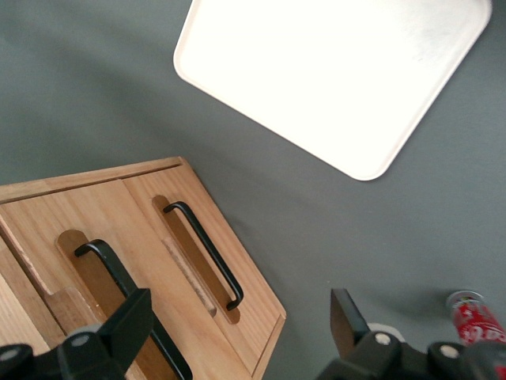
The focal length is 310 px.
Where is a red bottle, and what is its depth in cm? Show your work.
Position in the image: (475, 317)
Edge pixels: (458, 332), (489, 310)
Size in pixels = √((489 − 458)² + (332 − 310)²) = 38 px
True size ≈ 4.9 cm
Distance = focal length × true size / size in pixels = 310 × 4.9 / 38 = 40.0 cm
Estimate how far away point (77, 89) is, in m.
0.588
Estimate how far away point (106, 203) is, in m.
0.352
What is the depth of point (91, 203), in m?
0.336
